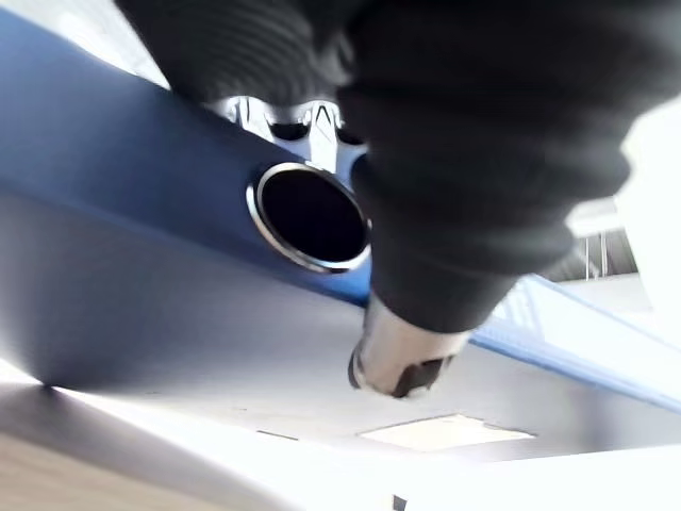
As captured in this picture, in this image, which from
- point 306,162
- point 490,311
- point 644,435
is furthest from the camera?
point 644,435

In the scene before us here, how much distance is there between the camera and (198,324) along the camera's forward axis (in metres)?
0.093

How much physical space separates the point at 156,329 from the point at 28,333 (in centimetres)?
5.3

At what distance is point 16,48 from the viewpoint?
6.5 cm

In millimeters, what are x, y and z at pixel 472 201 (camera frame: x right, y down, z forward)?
(17, -9, 45)

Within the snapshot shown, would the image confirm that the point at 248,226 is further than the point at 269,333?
No

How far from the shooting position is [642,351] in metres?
0.144

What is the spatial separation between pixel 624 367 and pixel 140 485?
0.588ft

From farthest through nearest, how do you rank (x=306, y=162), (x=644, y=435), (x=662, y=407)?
(x=644, y=435) → (x=662, y=407) → (x=306, y=162)

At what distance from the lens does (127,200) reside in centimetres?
6.3

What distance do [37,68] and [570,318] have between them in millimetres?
174

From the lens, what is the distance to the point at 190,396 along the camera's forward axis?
0.211 m

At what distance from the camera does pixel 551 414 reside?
14.3 centimetres

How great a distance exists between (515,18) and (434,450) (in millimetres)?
224

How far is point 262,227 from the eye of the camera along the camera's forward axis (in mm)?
73

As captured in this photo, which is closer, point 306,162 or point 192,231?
point 192,231

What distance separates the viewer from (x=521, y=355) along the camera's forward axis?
103 mm

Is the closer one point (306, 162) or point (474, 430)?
point (306, 162)

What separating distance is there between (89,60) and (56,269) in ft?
0.161

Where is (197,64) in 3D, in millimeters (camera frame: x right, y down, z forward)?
(-30, -40, 64)

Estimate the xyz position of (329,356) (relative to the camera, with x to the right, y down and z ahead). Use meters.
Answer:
(-0.006, 0.029, 0.103)

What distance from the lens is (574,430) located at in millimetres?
167

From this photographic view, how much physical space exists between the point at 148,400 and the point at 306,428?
11.5 centimetres
